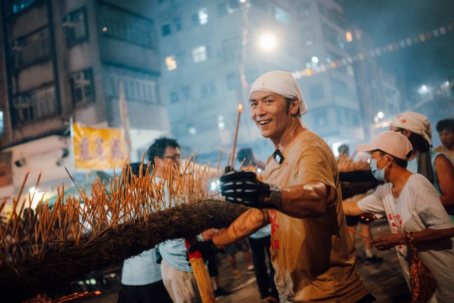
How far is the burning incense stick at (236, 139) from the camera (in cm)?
205.3
